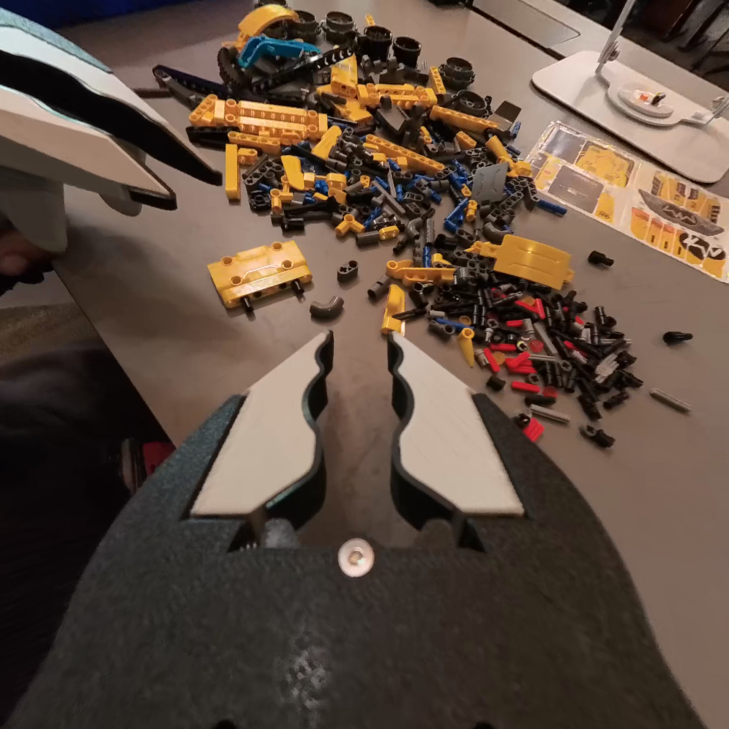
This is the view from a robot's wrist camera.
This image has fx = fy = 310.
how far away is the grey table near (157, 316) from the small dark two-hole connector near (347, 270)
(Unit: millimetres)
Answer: 115 mm
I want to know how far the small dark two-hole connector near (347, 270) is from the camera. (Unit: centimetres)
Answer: 19.6 cm
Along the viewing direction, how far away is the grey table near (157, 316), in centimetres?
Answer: 17.4 cm
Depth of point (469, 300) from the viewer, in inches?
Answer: 8.0 in
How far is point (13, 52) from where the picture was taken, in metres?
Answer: 0.116 m
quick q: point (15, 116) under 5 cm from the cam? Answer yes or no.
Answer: no
